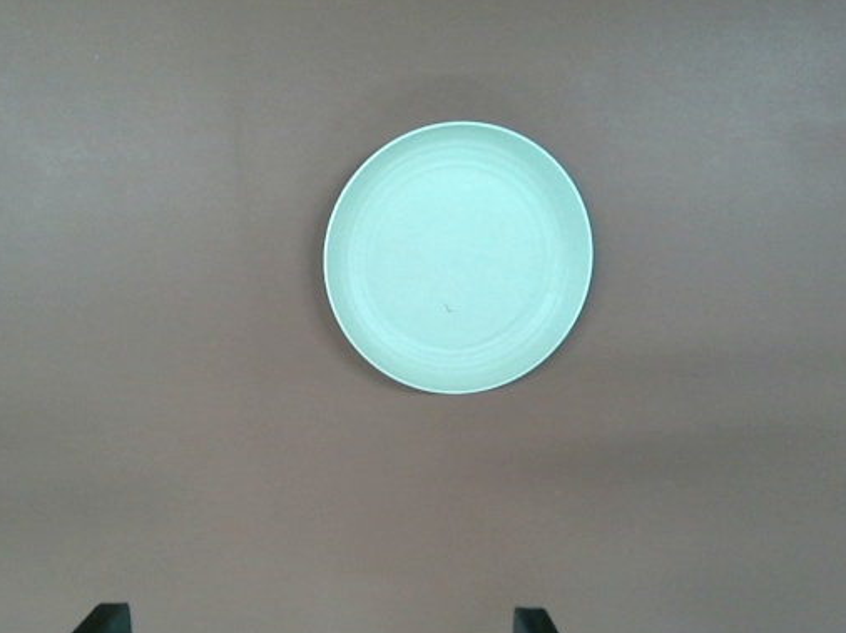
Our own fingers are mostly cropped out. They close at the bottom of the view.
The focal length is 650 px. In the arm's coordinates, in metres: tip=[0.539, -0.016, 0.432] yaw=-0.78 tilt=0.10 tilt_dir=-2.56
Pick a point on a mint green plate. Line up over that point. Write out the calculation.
Mint green plate: pixel (458, 246)
Going straight down, the gripper lands at: (365, 353)
Offset right in the image ≈ 0.082 m
Offset up in the image ≈ 0.091 m
Image right, in the arm's axes = (cos(yaw), sin(yaw)) = (cos(-0.78), sin(-0.78)) = (0.711, -0.703)
Image up, in the arm's axes = (-sin(yaw), cos(yaw)) = (0.703, 0.711)
Move = offset right × image right + offset up × image up = 0.082 × (0.711, -0.703) + 0.091 × (0.703, 0.711) = (0.122, 0.007) m
New position = tip + move = (0.539, -0.016) + (0.122, 0.007) = (0.661, -0.009) m
Distance to move = √(0.122² + 0.007²) = 0.122 m
Lined up before the move (within 0.02 m)? 0.122 ≥ 0.02, so no
